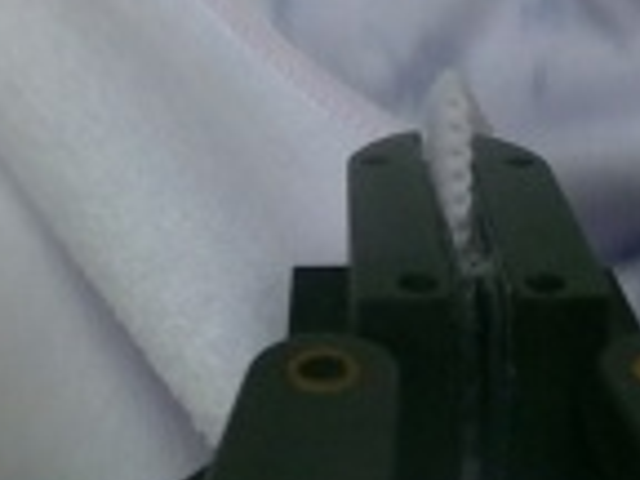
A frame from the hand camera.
Query: Depth of pixel <415, 64> minus depth of pixel <437, 131>? I need it in cm. Just the number.
Result: 6.0
Query: the camera and pixel <620, 166> more than 20 centimeters apart?
Result: nope
Query: How far does pixel <175, 295> lie from the point of view of this shot? I need it in cm. Just the number.
Result: 11.7
Query: Could you estimate how far pixel <144, 24> is from the camera? I need it in cm. Just the number.
Result: 15.6
Query: How much distance separates the camera from pixel <131, 162>? I need it in cm. Just the number.
Result: 13.1
Query: Depth estimate for pixel <375, 366>, please. I need it in cm. Just the number.
Result: 7.1
Query: Please estimate how far pixel <375, 366> lies from pixel <144, 24>. I need it in cm. Just the number.
Result: 10.1
